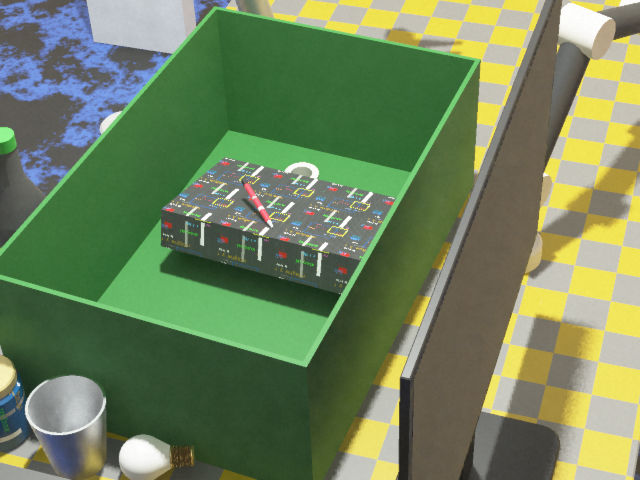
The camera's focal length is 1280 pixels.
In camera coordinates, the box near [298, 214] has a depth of 1.70 m.
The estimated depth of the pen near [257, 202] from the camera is 1.68 m.
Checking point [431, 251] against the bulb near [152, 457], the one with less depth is the bulb near [152, 457].
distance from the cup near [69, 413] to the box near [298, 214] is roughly 0.41 m
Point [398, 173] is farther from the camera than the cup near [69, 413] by 0.38 m.
